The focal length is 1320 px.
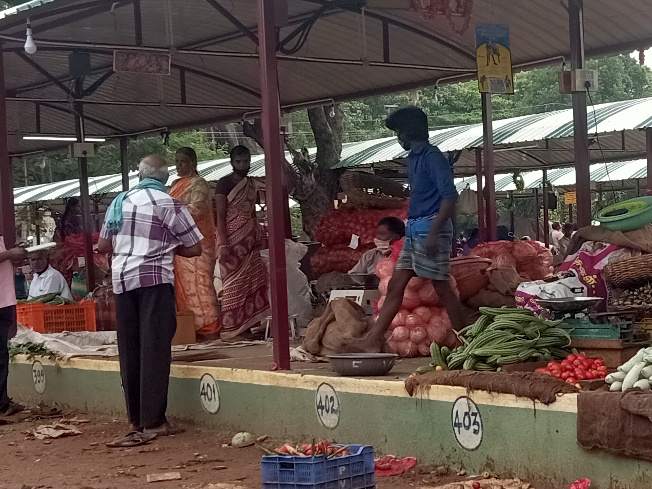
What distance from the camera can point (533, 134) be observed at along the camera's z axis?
80.1 ft

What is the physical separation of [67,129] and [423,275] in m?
13.3

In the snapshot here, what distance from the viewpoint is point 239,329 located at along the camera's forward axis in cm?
1358

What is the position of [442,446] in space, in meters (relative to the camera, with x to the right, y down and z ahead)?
(0.73, 1.27, 8.23)

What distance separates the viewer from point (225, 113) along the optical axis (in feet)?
63.0

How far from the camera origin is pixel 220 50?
1505 centimetres

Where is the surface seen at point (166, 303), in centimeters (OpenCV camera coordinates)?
(-115, 45, 1008)

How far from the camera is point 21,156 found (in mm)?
23719

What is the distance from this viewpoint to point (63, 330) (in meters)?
13.7

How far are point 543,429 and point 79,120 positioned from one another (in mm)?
10877

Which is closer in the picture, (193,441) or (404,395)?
(404,395)

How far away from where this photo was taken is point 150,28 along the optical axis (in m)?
14.1

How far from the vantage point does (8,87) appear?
58.2 feet

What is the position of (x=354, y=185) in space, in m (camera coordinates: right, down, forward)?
(0.30, -0.59, 13.49)

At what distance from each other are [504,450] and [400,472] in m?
0.81

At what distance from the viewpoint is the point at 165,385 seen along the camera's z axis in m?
10.3

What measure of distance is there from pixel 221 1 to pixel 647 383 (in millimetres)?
6994

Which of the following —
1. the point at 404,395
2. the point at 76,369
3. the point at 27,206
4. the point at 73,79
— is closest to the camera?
the point at 404,395

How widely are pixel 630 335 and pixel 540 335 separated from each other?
0.58 meters

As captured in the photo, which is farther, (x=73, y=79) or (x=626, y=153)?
(x=626, y=153)

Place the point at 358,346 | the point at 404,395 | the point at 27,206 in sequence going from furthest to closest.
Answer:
the point at 27,206 → the point at 358,346 → the point at 404,395

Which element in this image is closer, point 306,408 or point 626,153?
point 306,408

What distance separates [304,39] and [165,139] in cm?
858
